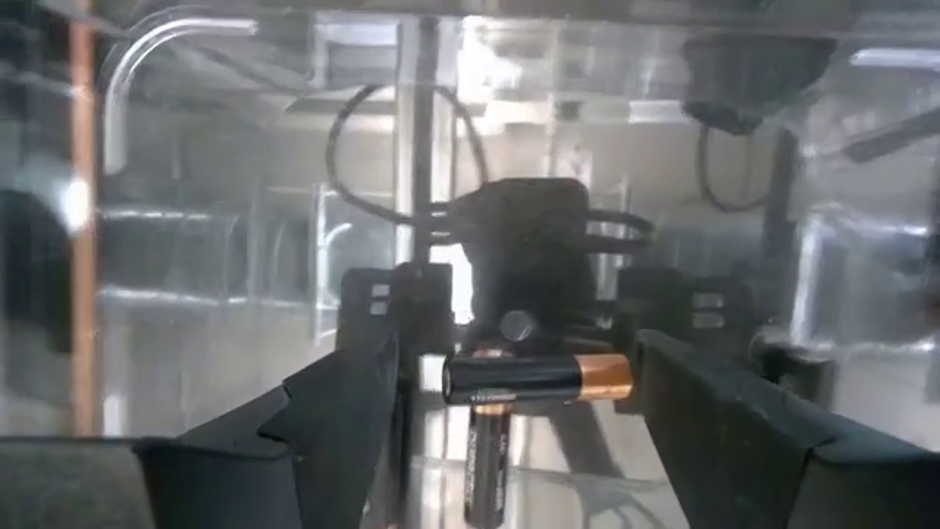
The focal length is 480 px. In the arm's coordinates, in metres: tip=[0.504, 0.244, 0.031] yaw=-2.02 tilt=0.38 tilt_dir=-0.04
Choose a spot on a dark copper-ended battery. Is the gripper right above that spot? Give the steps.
Dark copper-ended battery: at (582, 376)
Going straight down, the gripper lands at: (520, 344)
Gap right in the image: about 0.014 m
Gap up in the image: about -0.004 m
Image right, in the arm's axes = (cos(yaw), sin(yaw)) = (cos(-2.02), sin(-2.02)) = (-0.434, -0.901)
Image up, in the arm's axes = (-sin(yaw), cos(yaw)) = (0.901, -0.434)
Move = gap right * image right + gap up * image up = 0.014 * (-0.434, -0.901) + (-0.004) * (0.901, -0.434) = (-0.010, -0.011) m
Target = tip + move = (0.504, 0.244) + (-0.010, -0.011) = (0.494, 0.233) m
Distance to move = sqrt((-0.010)^2 + (-0.011)^2) = 0.015 m
Lined up (within 0.02 m)? 0.015 < 0.02, so yes
